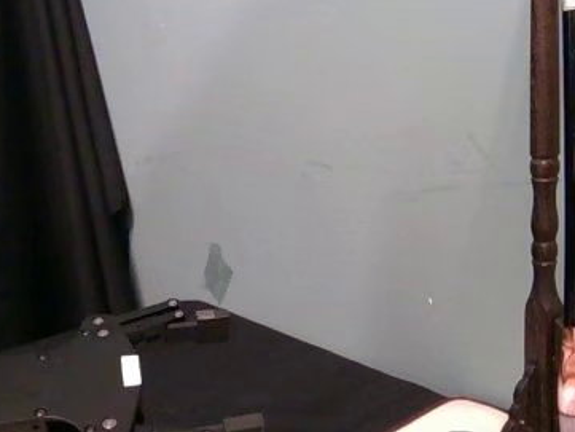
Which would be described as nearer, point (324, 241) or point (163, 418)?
point (163, 418)

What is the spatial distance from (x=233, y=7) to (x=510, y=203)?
13.57 inches

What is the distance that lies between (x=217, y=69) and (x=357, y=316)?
0.974 ft

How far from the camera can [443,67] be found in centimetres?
45.6

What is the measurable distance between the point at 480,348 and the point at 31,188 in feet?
2.157

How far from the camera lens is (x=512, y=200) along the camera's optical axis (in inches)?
16.96

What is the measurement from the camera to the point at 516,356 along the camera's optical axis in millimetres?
447

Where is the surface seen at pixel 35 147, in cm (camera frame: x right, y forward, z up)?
(-34.4, 86.4, 9.3)

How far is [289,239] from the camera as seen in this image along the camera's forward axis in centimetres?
63.9

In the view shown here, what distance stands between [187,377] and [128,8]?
46.2 centimetres

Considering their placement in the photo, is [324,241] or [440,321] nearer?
[440,321]

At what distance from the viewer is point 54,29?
84.5 cm

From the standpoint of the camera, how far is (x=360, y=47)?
513mm

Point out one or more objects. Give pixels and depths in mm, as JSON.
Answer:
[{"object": "marker", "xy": [574, 174], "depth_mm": 267}]

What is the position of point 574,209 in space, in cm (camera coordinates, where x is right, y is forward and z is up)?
(12.4, 27.0, 0.3)

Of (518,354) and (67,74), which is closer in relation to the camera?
(518,354)

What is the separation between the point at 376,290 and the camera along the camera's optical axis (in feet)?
1.809

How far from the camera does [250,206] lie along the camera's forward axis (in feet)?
2.220
